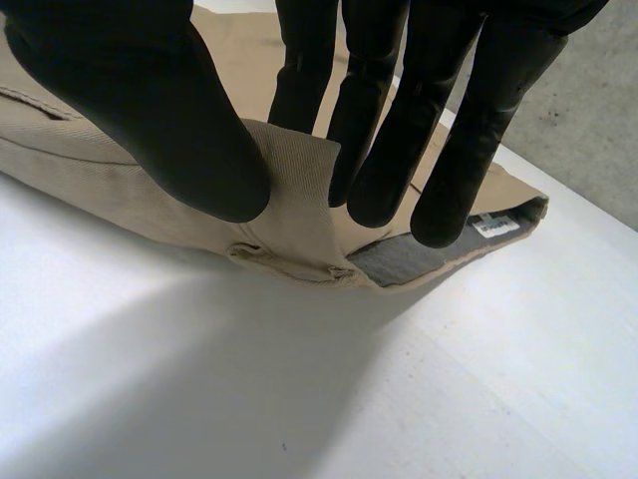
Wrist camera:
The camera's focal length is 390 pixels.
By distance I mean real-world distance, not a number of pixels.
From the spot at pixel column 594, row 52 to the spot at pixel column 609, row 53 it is 1.8 centimeters.
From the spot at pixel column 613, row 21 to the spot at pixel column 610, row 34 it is 1.6 centimeters.
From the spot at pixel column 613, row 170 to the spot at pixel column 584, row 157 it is 4.2 centimeters.
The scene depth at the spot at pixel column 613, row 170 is 57.6 centimeters.
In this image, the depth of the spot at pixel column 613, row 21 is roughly 52.9 centimeters.
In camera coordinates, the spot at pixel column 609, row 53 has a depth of 54.1 centimeters.
